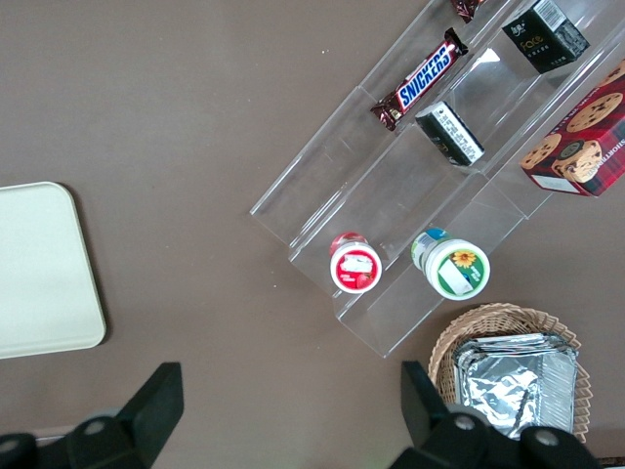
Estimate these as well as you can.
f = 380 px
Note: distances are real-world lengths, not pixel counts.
Can you measure the spot at pixel (424, 409) to the spot at pixel (102, 382)? Reply in plain English.
Answer: About 671 mm, straight-line.
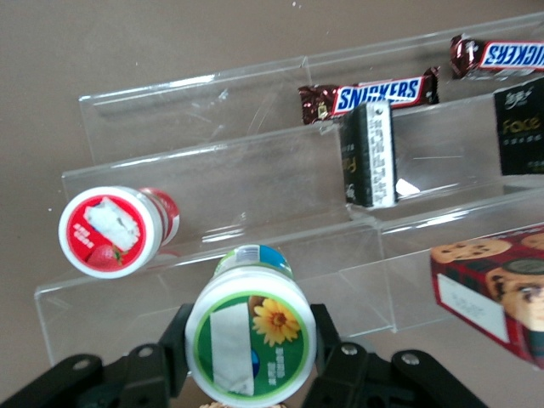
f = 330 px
Can you measure the spot at pixel (99, 302) to the spot at pixel (259, 27)? Reply in plain English.
Answer: About 310 mm, straight-line.
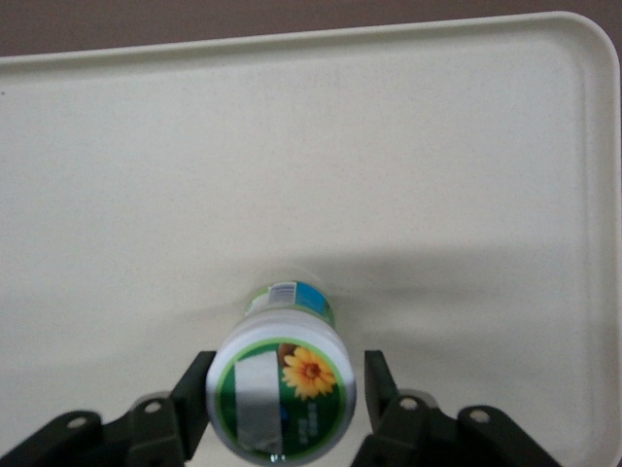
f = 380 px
Can you measure the spot at pixel (310, 143) to the spot at pixel (128, 440)? Reply in plain English.
Answer: About 160 mm, straight-line.
